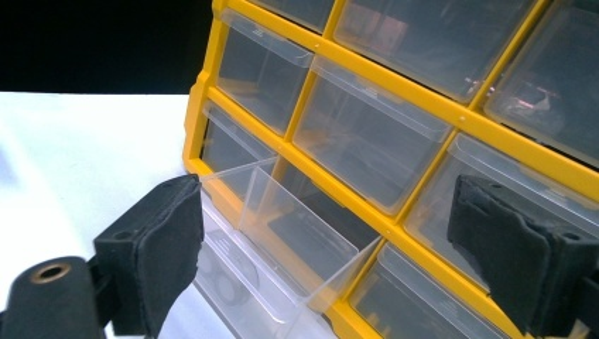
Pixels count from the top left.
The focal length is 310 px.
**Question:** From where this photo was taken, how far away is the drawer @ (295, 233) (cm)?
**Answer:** 25.9 cm.

